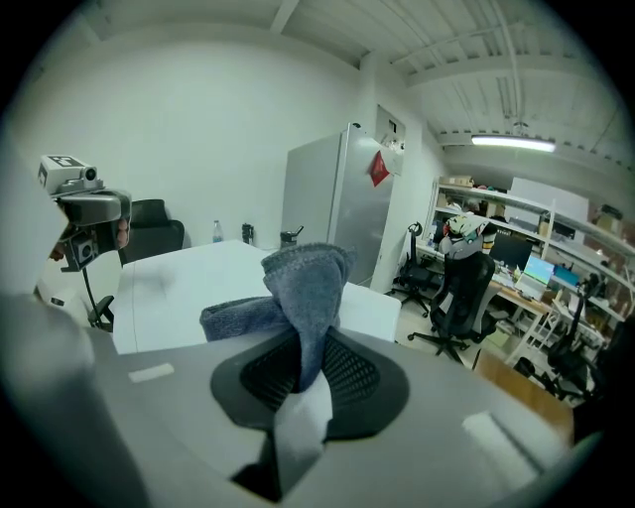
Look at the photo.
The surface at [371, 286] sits 1728 mm from the camera.
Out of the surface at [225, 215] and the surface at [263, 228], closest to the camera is the surface at [225, 215].
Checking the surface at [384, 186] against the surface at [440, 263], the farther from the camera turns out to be the surface at [440, 263].
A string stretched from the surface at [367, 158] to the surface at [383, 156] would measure 151 mm.
